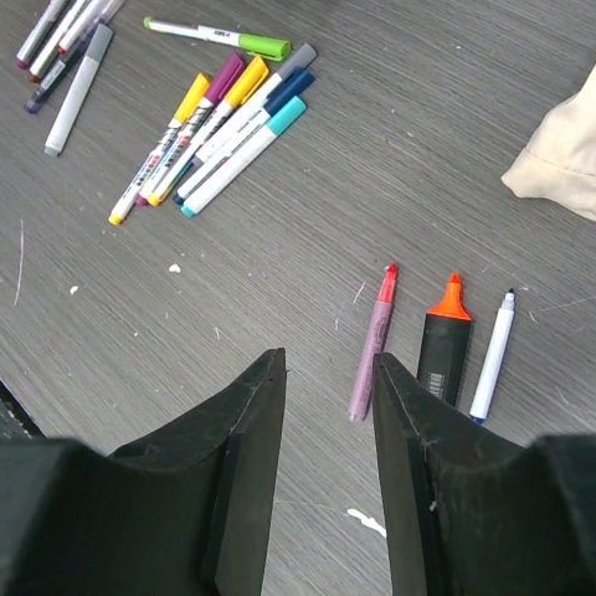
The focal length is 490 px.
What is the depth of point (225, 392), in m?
0.107
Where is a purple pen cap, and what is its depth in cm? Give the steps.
Location: (235, 65)
Edge pixels: (209, 99), (240, 57)
Size in the image = √((240 − 209)² + (99 − 57)²) = 52 px
Real size ≈ 3.9 cm
Depth = focal length × real size / size in the image = 490 × 3.9 / 52 = 36.8 cm
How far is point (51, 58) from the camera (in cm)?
44.5
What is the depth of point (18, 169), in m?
0.455
